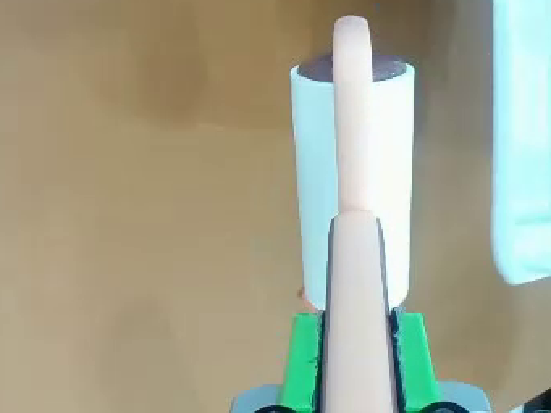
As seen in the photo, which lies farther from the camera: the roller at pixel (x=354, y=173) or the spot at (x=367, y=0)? the spot at (x=367, y=0)
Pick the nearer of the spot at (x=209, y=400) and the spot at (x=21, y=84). The spot at (x=21, y=84) is closest.
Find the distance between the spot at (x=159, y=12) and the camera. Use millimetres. About 396 millimetres.
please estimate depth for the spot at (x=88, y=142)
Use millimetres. Close to 377 millimetres.
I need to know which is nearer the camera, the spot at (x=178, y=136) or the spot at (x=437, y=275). It's the spot at (x=178, y=136).
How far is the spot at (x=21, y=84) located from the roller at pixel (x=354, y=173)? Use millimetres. Estimated: 255 millimetres.
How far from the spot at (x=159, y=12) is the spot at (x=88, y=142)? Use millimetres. roughly 105 millimetres
